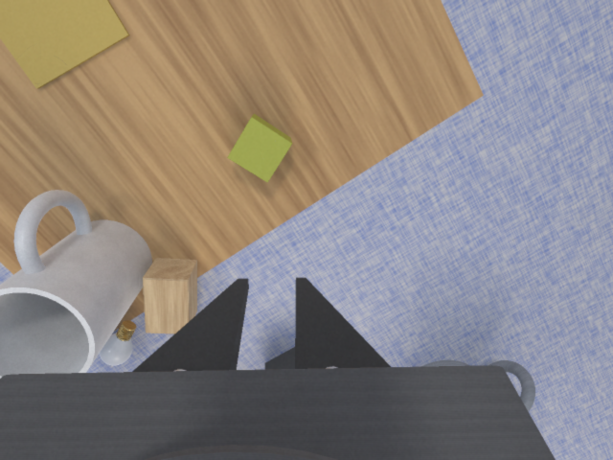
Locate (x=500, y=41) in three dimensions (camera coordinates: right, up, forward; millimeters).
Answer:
(136, 132, 284)

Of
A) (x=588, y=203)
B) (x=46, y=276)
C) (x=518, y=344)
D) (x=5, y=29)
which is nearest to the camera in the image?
(x=46, y=276)

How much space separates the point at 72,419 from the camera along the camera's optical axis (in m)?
0.08

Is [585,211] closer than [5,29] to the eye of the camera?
No

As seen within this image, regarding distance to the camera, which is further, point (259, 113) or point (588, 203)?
point (588, 203)

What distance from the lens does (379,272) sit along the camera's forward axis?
33.9cm

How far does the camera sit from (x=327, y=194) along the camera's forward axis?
31.3 cm

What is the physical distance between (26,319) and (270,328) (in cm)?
17.6

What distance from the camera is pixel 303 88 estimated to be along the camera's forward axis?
28.5cm

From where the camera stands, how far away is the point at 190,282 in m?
0.30

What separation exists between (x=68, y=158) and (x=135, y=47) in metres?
0.09

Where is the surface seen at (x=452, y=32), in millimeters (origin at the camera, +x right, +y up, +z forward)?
(101, 137, 279)

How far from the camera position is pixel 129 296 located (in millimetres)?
273

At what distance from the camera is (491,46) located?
28.5 cm

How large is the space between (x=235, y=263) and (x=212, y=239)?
0.03 m

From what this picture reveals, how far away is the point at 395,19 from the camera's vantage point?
0.900ft

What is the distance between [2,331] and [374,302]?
26.2cm
